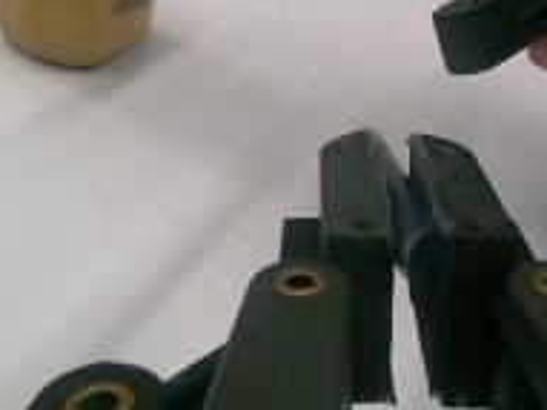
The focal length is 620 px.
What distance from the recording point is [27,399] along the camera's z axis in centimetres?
19.5

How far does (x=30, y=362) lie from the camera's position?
204 millimetres

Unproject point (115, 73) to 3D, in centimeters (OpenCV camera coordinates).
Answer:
(-8.2, -6.9, 33.3)

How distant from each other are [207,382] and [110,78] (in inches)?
10.96

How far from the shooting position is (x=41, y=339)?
21.1 cm

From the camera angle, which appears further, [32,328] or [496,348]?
[32,328]

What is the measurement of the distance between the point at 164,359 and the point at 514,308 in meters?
0.16

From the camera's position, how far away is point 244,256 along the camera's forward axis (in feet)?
0.83

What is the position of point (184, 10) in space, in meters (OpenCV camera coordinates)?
(-0.056, -0.125, 0.399)

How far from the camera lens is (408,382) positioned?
0.722 ft

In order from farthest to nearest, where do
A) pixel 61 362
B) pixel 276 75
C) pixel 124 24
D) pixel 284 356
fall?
pixel 276 75 > pixel 124 24 > pixel 61 362 > pixel 284 356

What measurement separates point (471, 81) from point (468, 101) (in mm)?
27

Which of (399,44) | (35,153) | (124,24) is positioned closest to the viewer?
(35,153)

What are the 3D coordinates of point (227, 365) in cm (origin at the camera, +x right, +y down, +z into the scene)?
(-0.4, 1.6, 6.3)

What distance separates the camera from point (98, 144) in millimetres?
288

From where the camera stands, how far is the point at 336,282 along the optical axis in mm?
75

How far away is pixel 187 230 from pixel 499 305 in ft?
0.63

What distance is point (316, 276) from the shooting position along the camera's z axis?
76mm

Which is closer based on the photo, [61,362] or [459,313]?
[459,313]

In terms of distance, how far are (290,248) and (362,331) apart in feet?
0.06

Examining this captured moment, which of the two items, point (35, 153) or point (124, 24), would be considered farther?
point (124, 24)

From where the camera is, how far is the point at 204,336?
221 mm
